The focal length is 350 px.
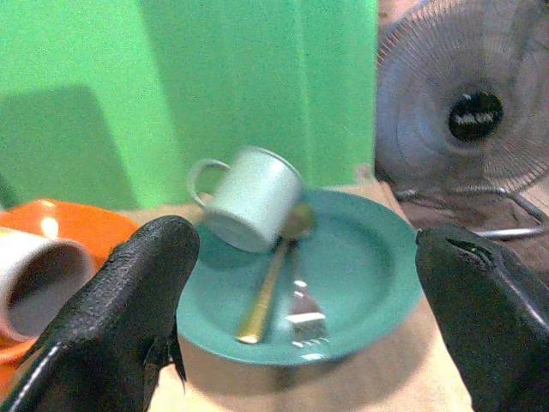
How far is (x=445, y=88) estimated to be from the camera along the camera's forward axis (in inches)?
25.29

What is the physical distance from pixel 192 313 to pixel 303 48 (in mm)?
293

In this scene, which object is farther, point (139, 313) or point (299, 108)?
point (299, 108)

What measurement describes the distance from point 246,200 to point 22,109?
1.020 ft

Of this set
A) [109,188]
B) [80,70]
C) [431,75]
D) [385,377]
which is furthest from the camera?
[431,75]

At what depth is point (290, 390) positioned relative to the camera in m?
0.223

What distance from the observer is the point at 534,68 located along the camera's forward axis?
63.5cm

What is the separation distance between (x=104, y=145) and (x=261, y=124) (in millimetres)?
195

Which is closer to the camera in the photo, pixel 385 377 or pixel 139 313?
pixel 139 313

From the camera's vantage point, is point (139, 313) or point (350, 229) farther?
point (350, 229)

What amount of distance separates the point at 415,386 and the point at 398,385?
10 millimetres

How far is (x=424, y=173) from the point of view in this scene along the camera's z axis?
763mm

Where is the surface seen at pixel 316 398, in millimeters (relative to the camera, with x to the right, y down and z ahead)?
(25, 120, 216)

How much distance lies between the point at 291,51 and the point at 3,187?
16.08 inches

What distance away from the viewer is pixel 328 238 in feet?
1.138

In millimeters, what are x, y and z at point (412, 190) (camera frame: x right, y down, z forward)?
(316, -37, 817)

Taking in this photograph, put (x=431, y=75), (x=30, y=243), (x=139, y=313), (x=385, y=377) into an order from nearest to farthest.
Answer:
(x=139, y=313) → (x=385, y=377) → (x=30, y=243) → (x=431, y=75)

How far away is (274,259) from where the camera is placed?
0.326 meters

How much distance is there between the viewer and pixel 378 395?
0.697 ft

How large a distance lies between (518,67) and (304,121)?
486 mm

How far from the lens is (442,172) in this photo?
751 millimetres

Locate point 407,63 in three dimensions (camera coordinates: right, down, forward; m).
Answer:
(0.243, -0.265, 0.647)

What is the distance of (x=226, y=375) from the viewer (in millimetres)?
238
